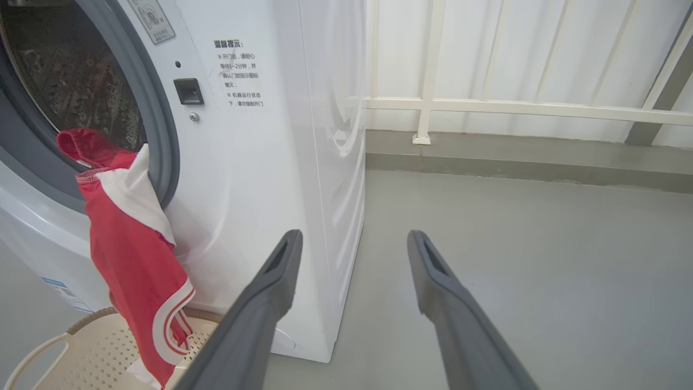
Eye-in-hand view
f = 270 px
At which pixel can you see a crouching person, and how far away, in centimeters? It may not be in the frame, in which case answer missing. missing
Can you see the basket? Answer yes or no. yes
